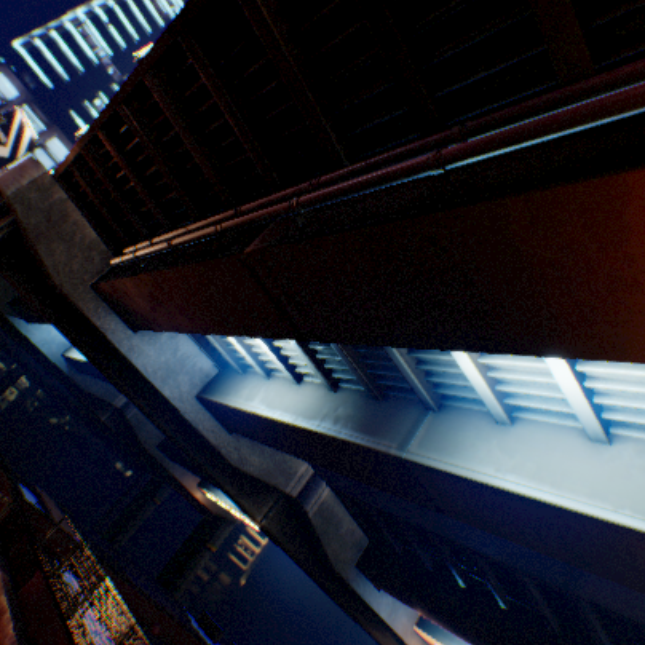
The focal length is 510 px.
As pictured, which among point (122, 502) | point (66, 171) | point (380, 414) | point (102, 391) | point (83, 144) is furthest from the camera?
point (122, 502)

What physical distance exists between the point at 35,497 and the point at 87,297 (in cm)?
2267

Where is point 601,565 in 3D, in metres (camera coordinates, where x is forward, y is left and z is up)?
(8.75, -4.57, -3.95)

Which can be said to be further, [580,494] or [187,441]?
[187,441]

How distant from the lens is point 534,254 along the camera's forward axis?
15.8 feet

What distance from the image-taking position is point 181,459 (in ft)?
133

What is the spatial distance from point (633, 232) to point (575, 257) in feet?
1.86

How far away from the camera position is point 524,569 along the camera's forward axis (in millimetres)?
15764

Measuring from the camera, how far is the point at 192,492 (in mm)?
46711

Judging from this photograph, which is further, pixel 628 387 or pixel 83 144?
pixel 83 144

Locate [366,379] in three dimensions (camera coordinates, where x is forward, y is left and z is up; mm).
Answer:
(12252, -1037, -1296)

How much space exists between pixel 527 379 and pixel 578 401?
95 cm

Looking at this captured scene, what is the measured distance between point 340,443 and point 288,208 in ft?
22.6

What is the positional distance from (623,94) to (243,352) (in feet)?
44.7

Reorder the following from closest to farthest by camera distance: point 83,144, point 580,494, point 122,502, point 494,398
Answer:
point 580,494 < point 494,398 < point 83,144 < point 122,502

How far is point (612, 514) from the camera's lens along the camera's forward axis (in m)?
7.54

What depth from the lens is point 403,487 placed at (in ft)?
39.8

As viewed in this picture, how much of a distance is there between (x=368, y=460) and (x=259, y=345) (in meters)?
5.52

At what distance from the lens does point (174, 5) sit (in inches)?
2314

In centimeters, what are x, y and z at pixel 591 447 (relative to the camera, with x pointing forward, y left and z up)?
(847, -435, -199)

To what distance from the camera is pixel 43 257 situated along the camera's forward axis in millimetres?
15960

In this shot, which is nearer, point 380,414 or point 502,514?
point 502,514

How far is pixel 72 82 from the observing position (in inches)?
2062
